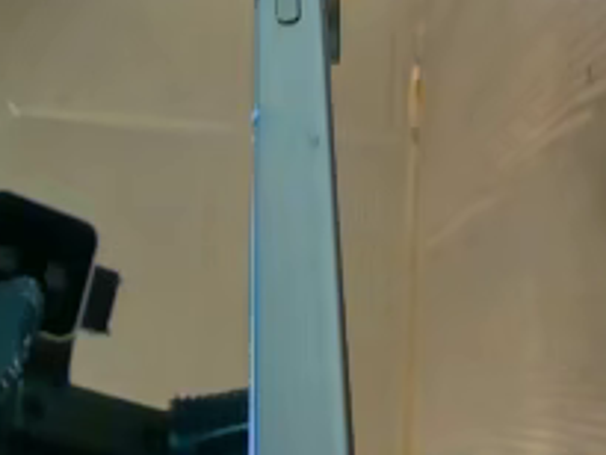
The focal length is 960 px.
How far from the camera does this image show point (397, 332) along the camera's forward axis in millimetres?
944

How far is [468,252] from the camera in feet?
2.471

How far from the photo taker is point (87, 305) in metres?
0.317

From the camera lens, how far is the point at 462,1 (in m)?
0.836

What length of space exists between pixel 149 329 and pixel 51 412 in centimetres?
65.8

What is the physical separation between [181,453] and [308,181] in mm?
206

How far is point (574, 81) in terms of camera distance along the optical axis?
55.5 cm

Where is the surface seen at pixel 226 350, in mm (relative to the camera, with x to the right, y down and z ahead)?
(-75, 119, 928)

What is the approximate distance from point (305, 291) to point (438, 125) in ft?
2.668

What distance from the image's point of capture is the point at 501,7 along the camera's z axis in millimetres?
719

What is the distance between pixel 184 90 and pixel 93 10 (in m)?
0.128

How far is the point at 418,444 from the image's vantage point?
87.6 cm

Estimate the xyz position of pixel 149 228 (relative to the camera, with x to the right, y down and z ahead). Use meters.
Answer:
(-0.153, 0.002, 0.947)

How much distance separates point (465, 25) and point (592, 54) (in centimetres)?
29.6

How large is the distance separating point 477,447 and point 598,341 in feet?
0.714

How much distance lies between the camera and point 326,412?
0.086 meters

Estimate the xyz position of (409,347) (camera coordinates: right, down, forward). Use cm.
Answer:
(10.2, 11.6, 93.5)

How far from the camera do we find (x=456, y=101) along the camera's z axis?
0.834m
